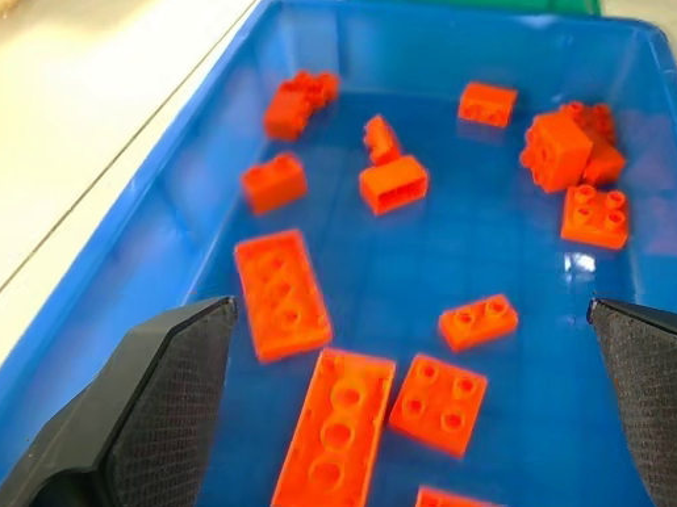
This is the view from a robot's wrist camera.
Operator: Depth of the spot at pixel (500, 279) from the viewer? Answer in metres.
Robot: Its depth is about 0.238 m.
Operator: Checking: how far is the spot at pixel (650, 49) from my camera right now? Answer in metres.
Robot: It's roughly 0.272 m from the lens.
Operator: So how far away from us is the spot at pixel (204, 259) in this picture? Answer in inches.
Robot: I'd say 9.8 in.
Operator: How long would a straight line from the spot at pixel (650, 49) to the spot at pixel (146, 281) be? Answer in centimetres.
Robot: I get 28.0 cm.
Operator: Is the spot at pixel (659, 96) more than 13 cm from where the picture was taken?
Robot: Yes.
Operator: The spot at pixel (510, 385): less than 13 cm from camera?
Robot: No.
